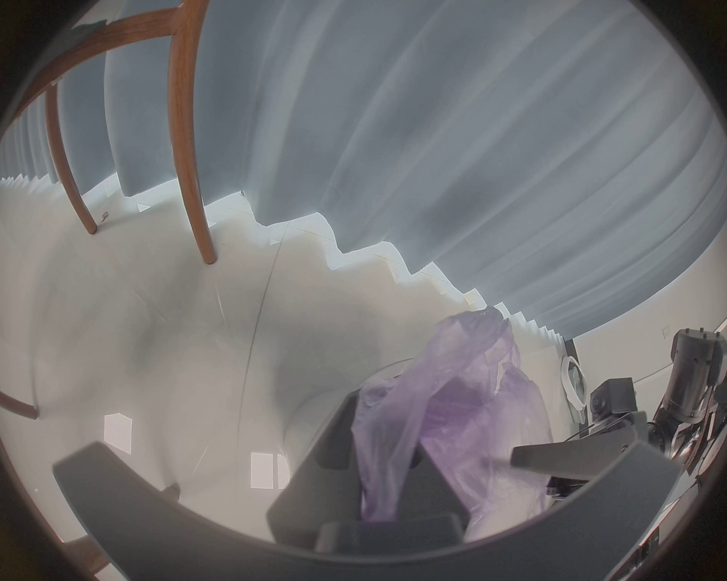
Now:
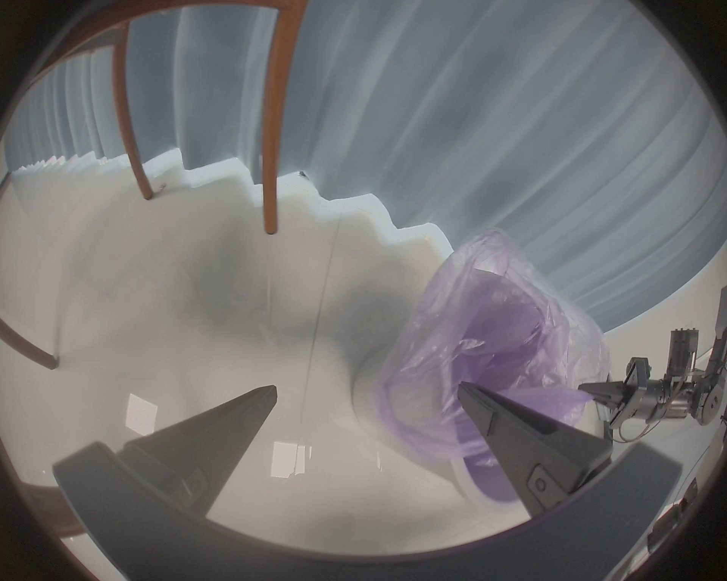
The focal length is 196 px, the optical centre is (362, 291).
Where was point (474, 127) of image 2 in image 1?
[422, 138]
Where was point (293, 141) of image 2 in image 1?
[224, 161]
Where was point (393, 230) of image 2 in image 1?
[338, 254]
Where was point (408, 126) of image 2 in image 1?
[351, 138]
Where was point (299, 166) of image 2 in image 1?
[237, 187]
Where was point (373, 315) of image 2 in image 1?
[310, 355]
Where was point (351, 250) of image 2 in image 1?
[289, 281]
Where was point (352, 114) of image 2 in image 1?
[275, 131]
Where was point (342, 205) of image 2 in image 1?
[285, 227]
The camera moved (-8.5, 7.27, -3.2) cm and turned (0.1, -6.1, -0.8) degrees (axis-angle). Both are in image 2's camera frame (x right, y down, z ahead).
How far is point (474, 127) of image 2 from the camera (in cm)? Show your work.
Match in image 1: (422, 138)
Lens distortion: too large to triangulate
Estimated depth ≈ 25.7 cm
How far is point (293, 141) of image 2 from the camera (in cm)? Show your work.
Match in image 1: (224, 161)
Lens distortion: too large to triangulate
Estimated depth ≈ 35.8 cm
